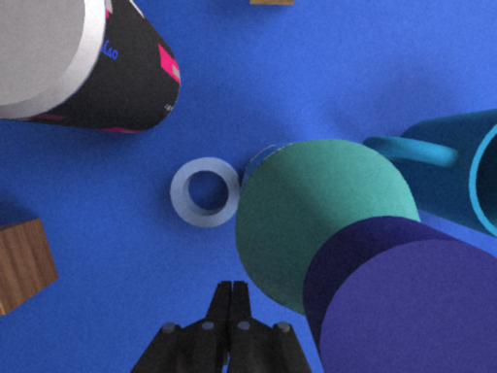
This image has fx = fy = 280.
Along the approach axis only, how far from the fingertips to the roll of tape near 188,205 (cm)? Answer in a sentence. The fingertips would come level with the roll of tape near 188,205 after a forward move of 5.3 centimeters.
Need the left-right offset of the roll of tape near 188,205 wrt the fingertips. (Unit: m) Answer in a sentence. I need to move sideways to line up with the roll of tape near 188,205, and the move is 0.034 meters left.
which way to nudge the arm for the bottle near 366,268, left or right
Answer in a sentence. With respect to the fingers, the bottle near 366,268 is located on the right.
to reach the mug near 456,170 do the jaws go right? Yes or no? Yes.
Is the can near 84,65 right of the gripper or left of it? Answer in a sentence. To line up with the can near 84,65, the gripper must shift left.
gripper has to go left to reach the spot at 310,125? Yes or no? No.
